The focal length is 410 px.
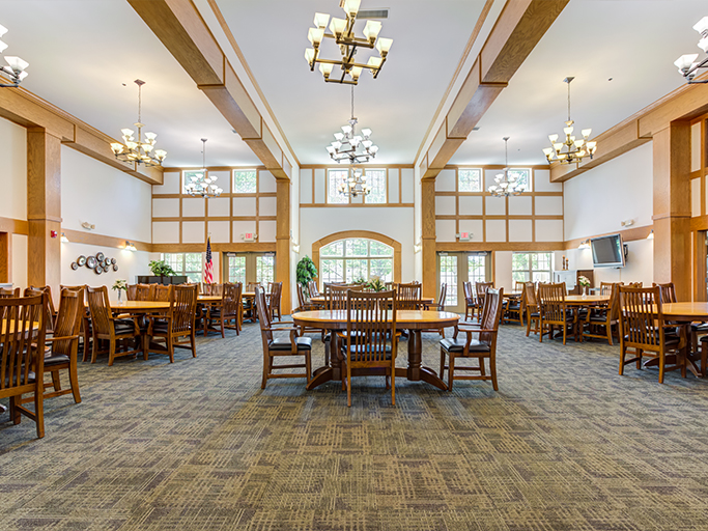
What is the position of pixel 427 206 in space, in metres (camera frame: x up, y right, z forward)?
(1.66, 2.09, 11.75)

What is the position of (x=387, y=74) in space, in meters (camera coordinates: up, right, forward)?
(3.32, 0.57, 7.20)

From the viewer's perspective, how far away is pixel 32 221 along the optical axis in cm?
821

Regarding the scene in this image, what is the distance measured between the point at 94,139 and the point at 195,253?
14.4ft

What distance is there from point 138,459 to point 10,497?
0.66 m

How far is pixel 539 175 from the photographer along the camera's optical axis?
42.3ft

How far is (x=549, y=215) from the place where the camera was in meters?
12.8

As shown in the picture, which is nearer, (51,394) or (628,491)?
(628,491)

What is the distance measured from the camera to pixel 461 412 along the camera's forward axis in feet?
11.9

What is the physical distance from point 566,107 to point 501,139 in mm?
2173

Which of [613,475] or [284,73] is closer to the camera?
[613,475]

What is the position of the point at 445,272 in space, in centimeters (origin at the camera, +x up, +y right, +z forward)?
(-22, 290, 1316)

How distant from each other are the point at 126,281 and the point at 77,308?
28.3ft

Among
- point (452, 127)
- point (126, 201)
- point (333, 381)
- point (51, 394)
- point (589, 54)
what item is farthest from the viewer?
point (126, 201)

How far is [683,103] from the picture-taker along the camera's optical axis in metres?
7.52

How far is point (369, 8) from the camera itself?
18.3ft

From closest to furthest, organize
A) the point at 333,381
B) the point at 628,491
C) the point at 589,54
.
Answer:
1. the point at 628,491
2. the point at 333,381
3. the point at 589,54

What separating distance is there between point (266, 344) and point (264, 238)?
9003mm

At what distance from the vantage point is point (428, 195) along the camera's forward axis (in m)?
11.8

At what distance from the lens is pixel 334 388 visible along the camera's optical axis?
4318mm

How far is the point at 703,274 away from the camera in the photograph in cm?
775

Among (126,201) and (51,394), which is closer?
(51,394)

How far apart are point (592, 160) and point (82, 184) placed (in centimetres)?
1246
